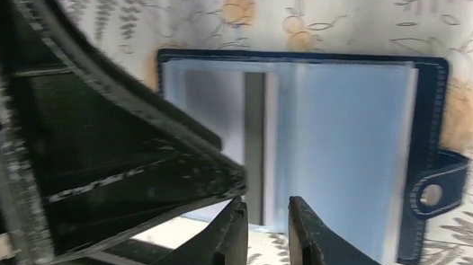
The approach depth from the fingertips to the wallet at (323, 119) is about 0.056 meters.
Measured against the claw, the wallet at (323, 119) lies right.
